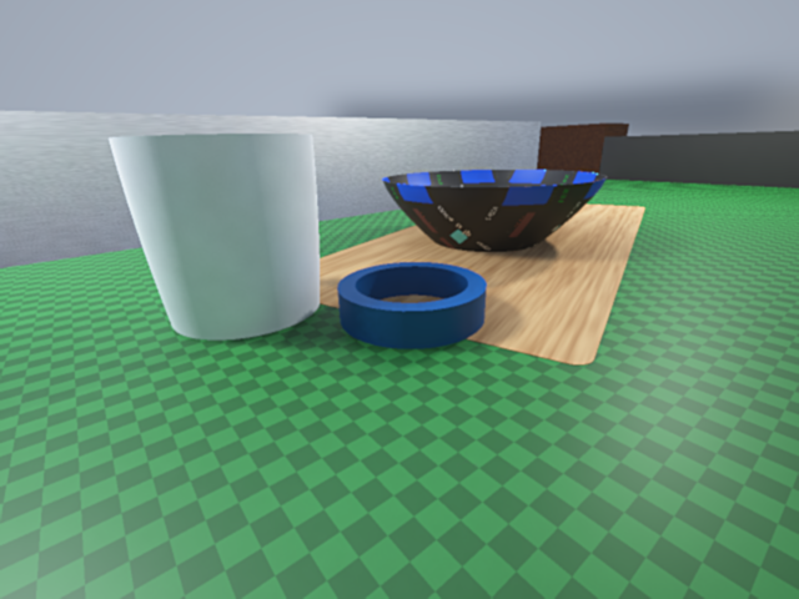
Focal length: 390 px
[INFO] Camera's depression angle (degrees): 21
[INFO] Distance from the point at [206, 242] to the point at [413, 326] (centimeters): 12
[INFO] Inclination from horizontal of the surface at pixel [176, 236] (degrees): 87
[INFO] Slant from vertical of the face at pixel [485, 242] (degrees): 45
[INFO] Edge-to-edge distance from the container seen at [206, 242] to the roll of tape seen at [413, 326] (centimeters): 2
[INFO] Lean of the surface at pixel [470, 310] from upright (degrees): 0
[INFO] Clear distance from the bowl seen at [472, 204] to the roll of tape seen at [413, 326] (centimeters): 9
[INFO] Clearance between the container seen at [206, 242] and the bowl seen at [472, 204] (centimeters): 12
